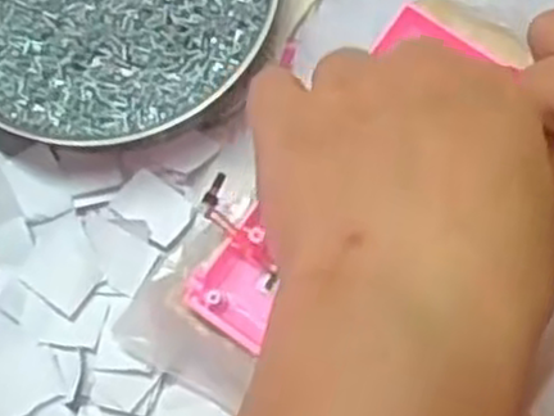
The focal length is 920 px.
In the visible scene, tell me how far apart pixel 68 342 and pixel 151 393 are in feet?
0.122

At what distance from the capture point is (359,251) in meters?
0.202

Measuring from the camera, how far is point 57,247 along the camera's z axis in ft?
1.170

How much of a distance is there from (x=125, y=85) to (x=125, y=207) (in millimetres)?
48

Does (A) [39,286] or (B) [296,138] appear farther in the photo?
(A) [39,286]

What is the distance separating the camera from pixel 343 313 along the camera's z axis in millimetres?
194

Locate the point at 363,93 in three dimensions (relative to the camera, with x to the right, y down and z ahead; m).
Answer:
(0.023, -0.031, 0.244)

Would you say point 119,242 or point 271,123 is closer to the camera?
point 271,123

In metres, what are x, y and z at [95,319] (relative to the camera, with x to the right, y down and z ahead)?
(-0.066, 0.041, 0.346)

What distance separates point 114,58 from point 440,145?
18.3 centimetres

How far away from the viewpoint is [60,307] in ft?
1.147

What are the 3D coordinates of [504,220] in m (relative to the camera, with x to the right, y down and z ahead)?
(0.053, 0.003, 0.210)

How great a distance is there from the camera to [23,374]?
34.3 cm

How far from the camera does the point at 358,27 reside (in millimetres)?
369

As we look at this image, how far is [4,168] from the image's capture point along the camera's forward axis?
0.366 meters

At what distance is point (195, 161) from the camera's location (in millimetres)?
357

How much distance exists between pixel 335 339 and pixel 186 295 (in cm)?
12.8

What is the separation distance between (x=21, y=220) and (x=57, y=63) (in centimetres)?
6.2

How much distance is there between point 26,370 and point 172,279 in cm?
6.6

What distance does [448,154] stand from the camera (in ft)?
0.725
